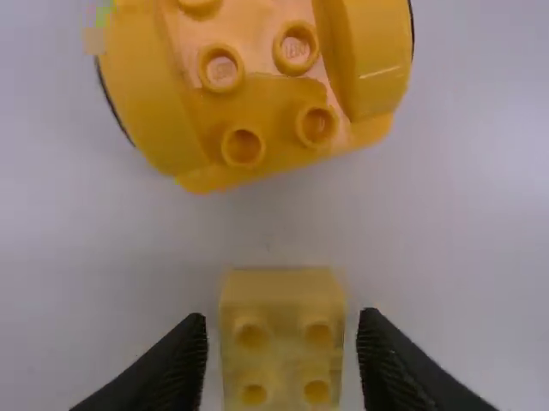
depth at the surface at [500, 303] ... 116 millimeters
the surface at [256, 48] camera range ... 69 millimeters
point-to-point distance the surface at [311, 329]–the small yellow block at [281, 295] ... 11 millimeters
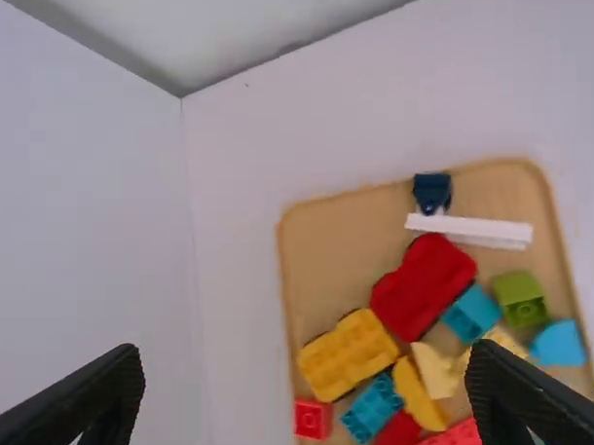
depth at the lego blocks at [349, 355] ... 356 millimeters
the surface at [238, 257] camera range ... 467 millimeters
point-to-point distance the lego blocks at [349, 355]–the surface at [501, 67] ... 310 millimeters
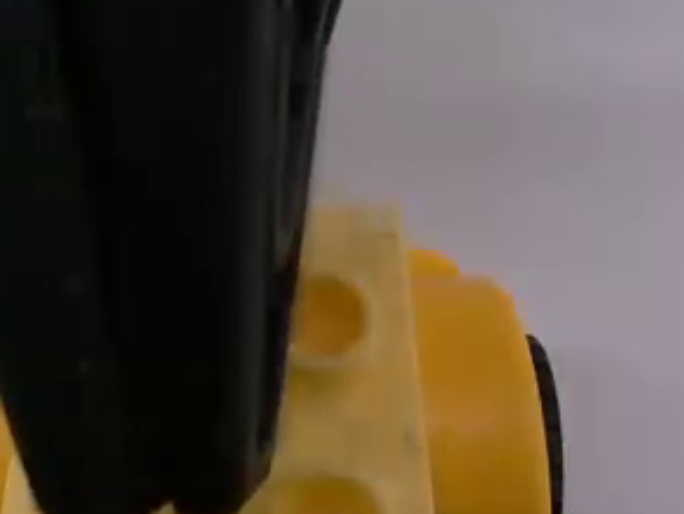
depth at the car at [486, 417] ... 79 millimeters
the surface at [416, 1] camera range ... 167 millimeters
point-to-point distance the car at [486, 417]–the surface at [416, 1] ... 107 millimeters
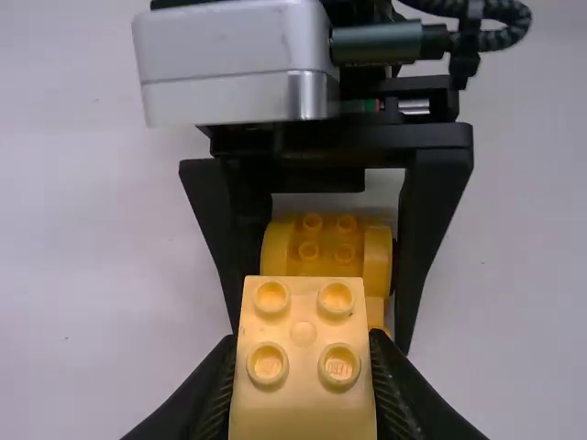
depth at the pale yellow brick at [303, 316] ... 91 millimeters
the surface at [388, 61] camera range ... 81 millimeters
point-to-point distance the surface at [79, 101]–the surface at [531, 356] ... 339 millimeters
